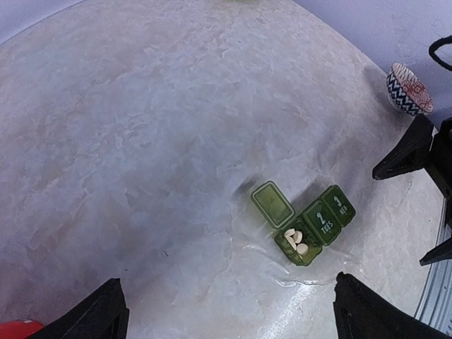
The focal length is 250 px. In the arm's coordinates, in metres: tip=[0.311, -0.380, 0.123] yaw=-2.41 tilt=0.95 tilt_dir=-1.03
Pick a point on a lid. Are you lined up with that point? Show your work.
Lid: at (269, 199)
Where the gripper would land if lowered vertically: (195, 290)
Offset right in the picture ≈ 0.062 m
Offset up in the picture ≈ 0.078 m
Picture right, in the arm's axes = (cos(yaw), sin(yaw)) = (cos(-2.41), sin(-2.41)) = (-0.744, -0.668)
Picture up, in the arm's axes = (-sin(yaw), cos(yaw)) = (0.668, -0.744)
Move = offset right * picture right + offset up * picture up = 0.062 * (-0.744, -0.668) + 0.078 * (0.668, -0.744) = (0.006, -0.099) m
Goal = tip + move = (0.311, -0.380) + (0.006, -0.099) = (0.317, -0.479) m
Distance to move = sqrt(0.006^2 + (-0.099)^2) = 0.099 m
Lined up (within 0.02 m)? 0.099 >= 0.02, so no
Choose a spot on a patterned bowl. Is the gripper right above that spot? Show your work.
Patterned bowl: at (408, 95)
Where the gripper would land if lowered vertically: (195, 290)
Offset right in the picture ≈ 0.329 m
Offset up in the picture ≈ 0.257 m
Picture right, in the arm's axes = (cos(yaw), sin(yaw)) = (cos(-2.41), sin(-2.41)) = (-0.744, -0.668)
Picture up, in the arm's axes = (-sin(yaw), cos(yaw)) = (0.668, -0.744)
Move = offset right * picture right + offset up * picture up = 0.329 * (-0.744, -0.668) + 0.257 * (0.668, -0.744) = (-0.073, -0.411) m
Goal = tip + move = (0.311, -0.380) + (-0.073, -0.411) = (0.238, -0.791) m
Distance to move = sqrt((-0.073)^2 + (-0.411)^2) = 0.417 m
Lined up (within 0.02 m)? 0.417 >= 0.02, so no
